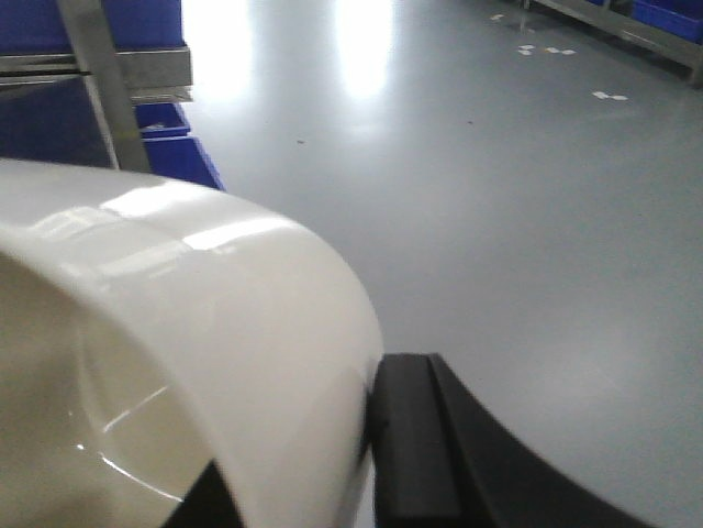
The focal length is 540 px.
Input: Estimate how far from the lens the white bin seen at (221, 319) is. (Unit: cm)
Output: 8.5
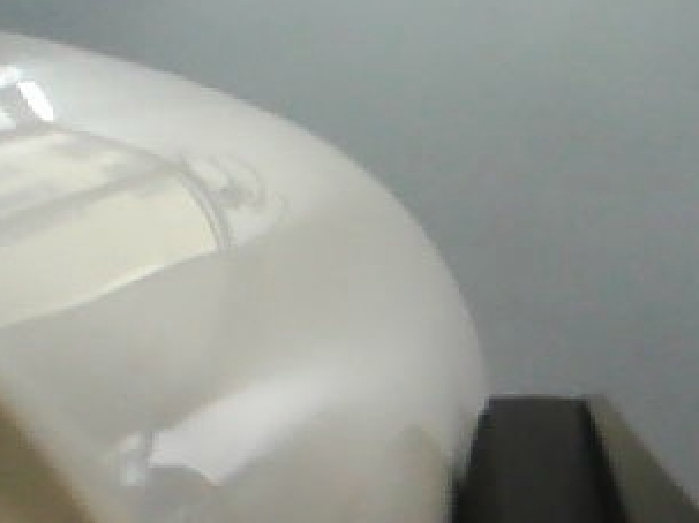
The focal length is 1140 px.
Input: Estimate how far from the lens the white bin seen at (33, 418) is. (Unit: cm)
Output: 8.7
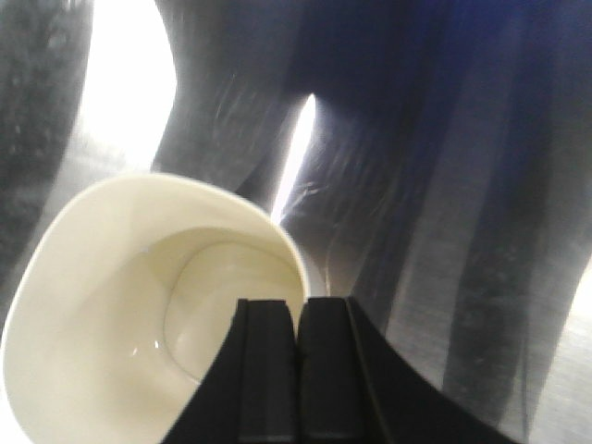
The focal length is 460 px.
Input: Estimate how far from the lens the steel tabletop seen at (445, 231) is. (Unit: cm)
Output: 27.9
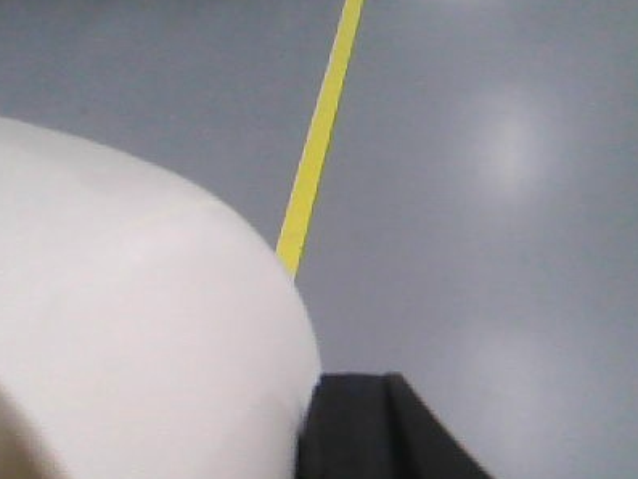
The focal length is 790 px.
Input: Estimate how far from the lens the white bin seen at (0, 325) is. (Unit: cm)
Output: 7.6
